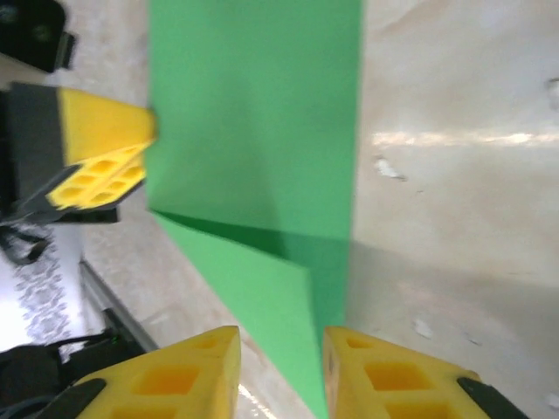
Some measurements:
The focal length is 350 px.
From the hand camera's perspective, the paper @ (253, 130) is offset from the gripper centerline by 3.8 centimetres up.
Depth-wise, along the approach, the paper lies in front of the fingers by 9.0 centimetres.
From the hand's current position, the paper is to the left.
